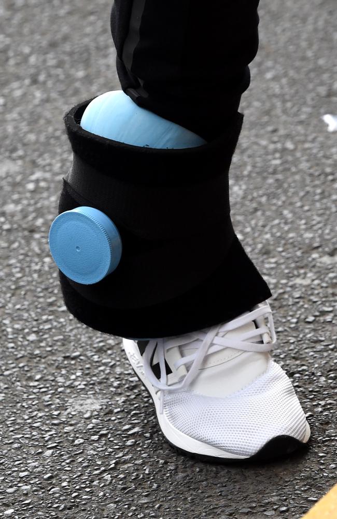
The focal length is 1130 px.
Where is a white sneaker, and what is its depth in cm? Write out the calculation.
Position in the image: (222, 390)
Endpoints: (124, 339), (308, 437)
Size in pixels = √((308 − 124)² + (437 − 339)²) = 208 px
True size ≈ 17.4 cm
Depth = focal length × true size ÷ size in pixels = 1130 × 17.4 ÷ 208 = 94.5 cm
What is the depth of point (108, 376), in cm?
107.7
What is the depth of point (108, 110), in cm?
91.1
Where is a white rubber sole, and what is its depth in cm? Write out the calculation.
Position in the image: (169, 427)
Endpoints: (123, 345), (233, 460)
Size in pixels = √((233 − 123)² + (460 − 345)²) = 159 px
True size ≈ 13.3 cm
Depth = focal length × true size ÷ size in pixels = 1130 × 13.3 ÷ 159 = 94.5 cm
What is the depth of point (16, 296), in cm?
122.3
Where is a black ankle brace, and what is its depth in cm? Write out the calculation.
Position in the image: (160, 234)
Endpoints: (87, 101), (195, 328)
Size in pixels = √((195 − 87)² + (328 − 101)²) = 251 px
True size ≈ 20.5 cm
Depth = focal length × true size ÷ size in pixels = 1130 × 20.5 ÷ 251 = 92.3 cm
